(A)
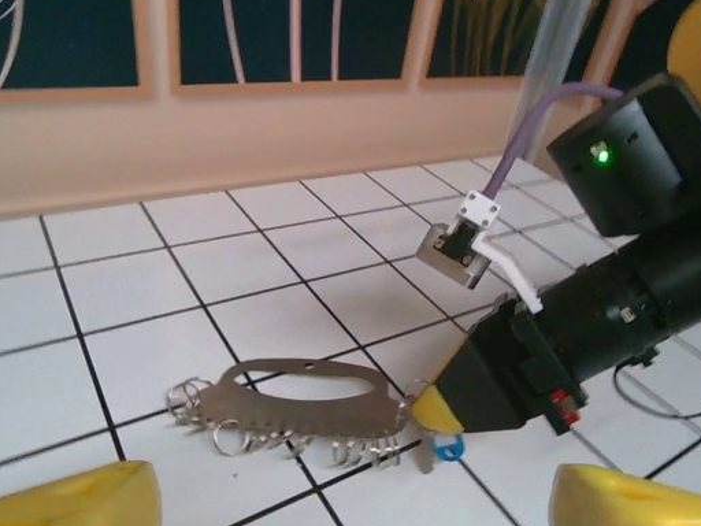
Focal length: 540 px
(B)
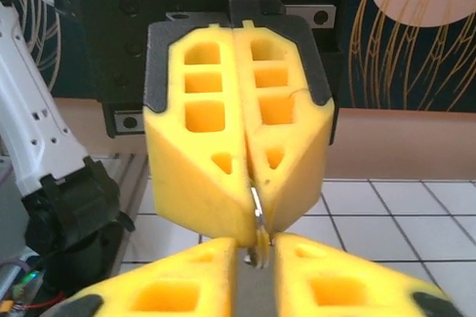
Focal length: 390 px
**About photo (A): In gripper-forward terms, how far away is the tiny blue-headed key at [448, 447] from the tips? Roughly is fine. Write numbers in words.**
Twenty-one centimetres.

